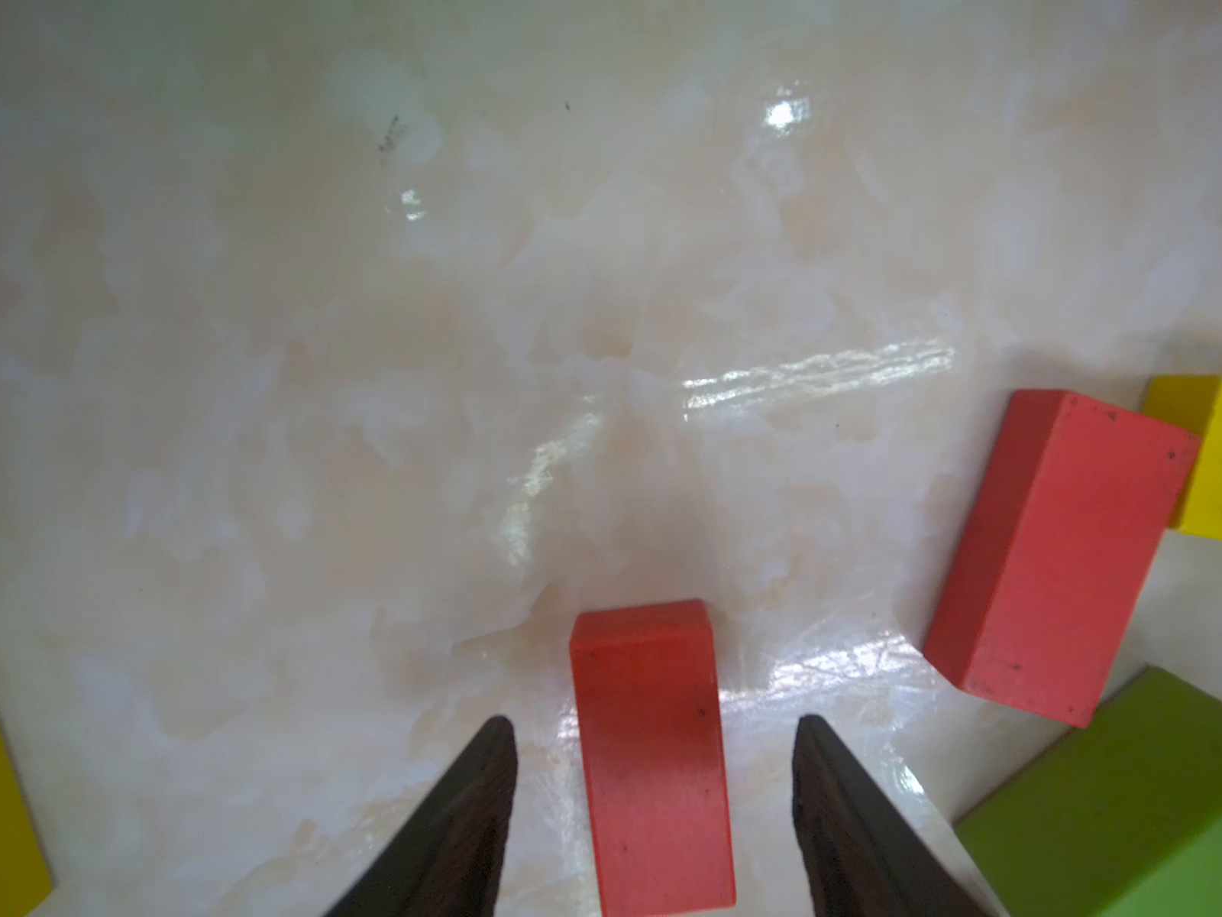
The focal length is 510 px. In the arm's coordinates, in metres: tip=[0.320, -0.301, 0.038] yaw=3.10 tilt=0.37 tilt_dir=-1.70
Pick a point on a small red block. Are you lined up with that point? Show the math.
Small red block: pixel (650, 755)
Where the gripper would land: (658, 707)
Error right in the picture: about -0.002 m
Error up in the picture: about -0.010 m
Picture right, in the arm's axes = (cos(yaw), sin(yaw)) = (cos(3.10), sin(3.10)) = (-0.999, 0.042)
Picture up, in the arm's axes = (-sin(yaw), cos(yaw)) = (-0.042, -0.999)
Move = error right * picture right + error up * picture up = -0.002 * (-0.999, 0.042) + (-0.010) * (-0.042, -0.999) = (0.002, 0.010) m
Goal = tip + move = (0.320, -0.301) + (0.002, 0.010) = (0.322, -0.291) m
Distance to move = sqrt(0.002^2 + 0.010^2) = 0.010 m
Lined up (within 0.02 m)? 0.010 < 0.02, so yes
